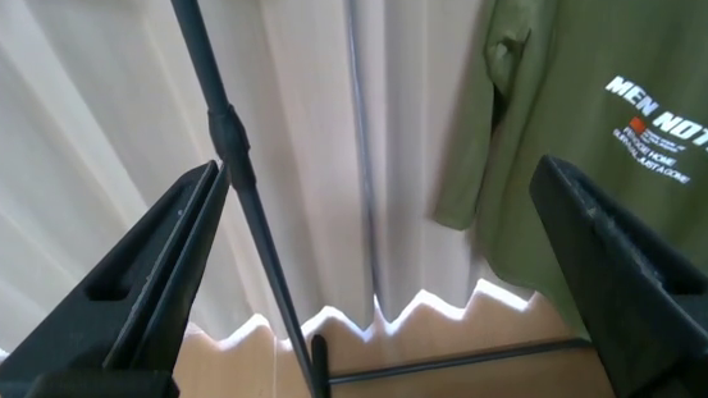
between point (101, 165) and point (210, 306) which is further from camera point (210, 306)
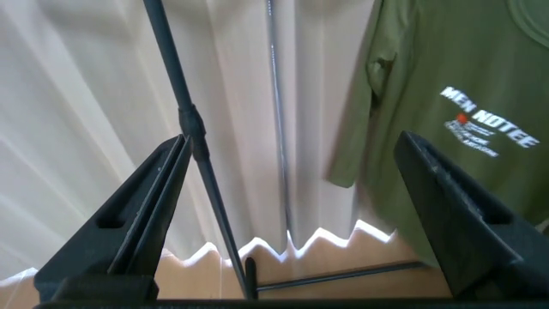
between point (437, 78) and point (187, 76) which is further from camera point (187, 76)
